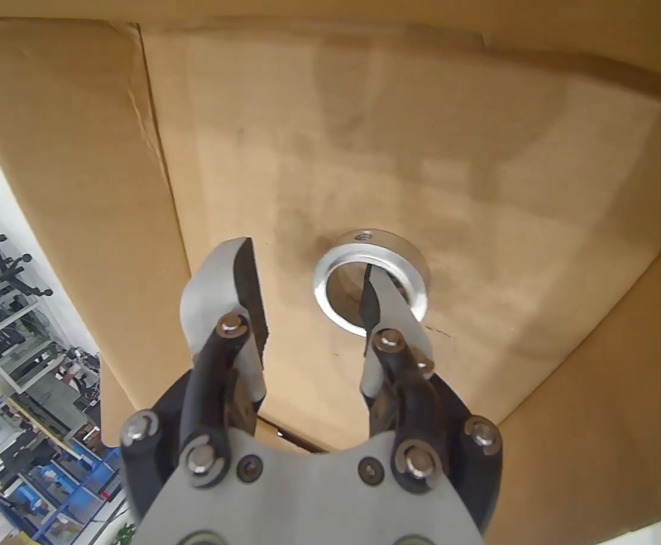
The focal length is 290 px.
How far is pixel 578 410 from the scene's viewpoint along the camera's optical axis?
104 millimetres

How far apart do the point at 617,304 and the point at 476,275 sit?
1.87 inches

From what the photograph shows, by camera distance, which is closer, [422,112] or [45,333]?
[422,112]

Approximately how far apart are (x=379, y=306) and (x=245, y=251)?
5.3cm

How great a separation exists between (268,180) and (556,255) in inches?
4.40

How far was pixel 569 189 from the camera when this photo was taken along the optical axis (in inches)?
3.42

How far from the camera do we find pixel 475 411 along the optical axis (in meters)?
0.155

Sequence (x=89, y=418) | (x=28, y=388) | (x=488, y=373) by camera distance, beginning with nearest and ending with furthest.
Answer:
(x=488, y=373) → (x=89, y=418) → (x=28, y=388)

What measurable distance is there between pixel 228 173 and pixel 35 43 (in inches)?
3.17

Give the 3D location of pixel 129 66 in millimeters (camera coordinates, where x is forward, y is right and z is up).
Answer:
(108, -84, 87)

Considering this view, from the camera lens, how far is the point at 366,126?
97mm

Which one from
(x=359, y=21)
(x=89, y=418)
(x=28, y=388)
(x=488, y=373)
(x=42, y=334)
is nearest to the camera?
(x=359, y=21)

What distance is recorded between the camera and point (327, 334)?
0.165 meters

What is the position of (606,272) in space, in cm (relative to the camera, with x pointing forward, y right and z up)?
(9.5, 9.1, 0.0)

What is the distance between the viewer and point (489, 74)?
78mm

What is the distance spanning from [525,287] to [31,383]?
4.232 metres

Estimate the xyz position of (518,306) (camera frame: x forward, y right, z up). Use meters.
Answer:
(0.114, 0.073, -0.013)

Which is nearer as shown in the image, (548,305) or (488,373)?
(548,305)

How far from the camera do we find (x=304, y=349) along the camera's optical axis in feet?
0.597

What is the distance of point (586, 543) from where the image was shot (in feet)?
0.258

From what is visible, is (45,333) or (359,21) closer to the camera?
(359,21)

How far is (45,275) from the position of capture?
83.82 inches
